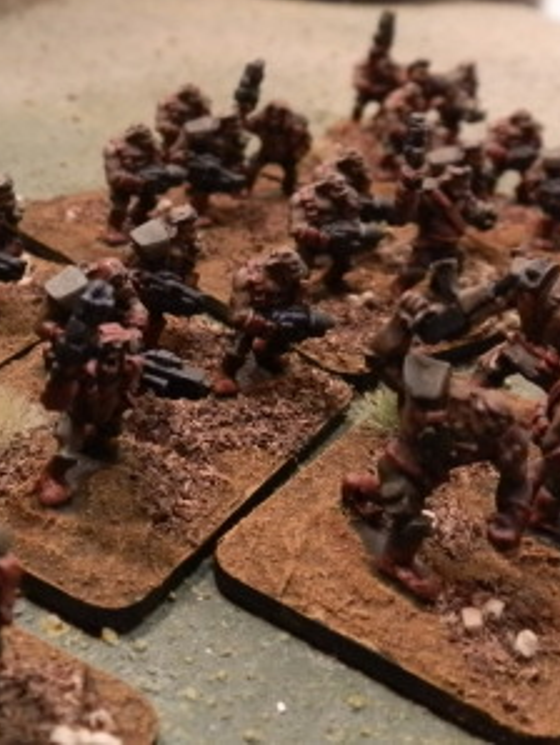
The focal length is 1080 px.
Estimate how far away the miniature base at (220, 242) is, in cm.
16.7
